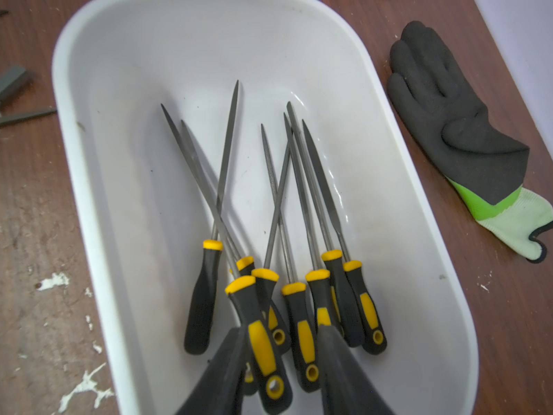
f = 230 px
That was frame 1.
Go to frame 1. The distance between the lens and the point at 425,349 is 14 centimeters.
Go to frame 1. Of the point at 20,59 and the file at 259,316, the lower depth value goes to the file at 259,316.
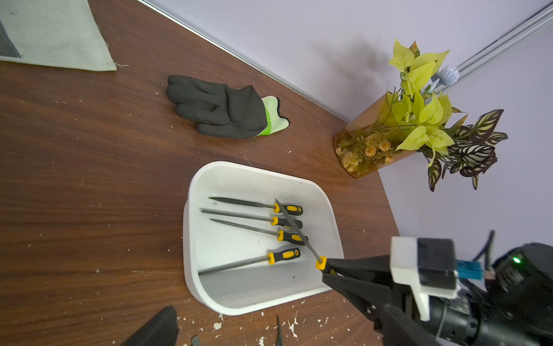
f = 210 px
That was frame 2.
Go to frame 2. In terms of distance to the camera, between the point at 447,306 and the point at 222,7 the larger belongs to the point at 222,7.
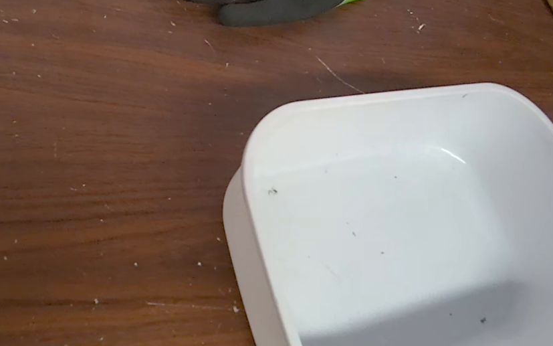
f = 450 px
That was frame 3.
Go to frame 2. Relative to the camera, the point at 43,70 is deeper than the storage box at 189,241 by 5 centimeters.
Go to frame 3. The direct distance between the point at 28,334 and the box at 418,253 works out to 26 centimeters.
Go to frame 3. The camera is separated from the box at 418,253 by 35 centimeters.
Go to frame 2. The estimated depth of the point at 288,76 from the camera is 58 centimeters.
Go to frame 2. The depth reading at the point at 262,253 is 32 centimeters.
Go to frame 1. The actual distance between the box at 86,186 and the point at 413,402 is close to 18 centimeters.
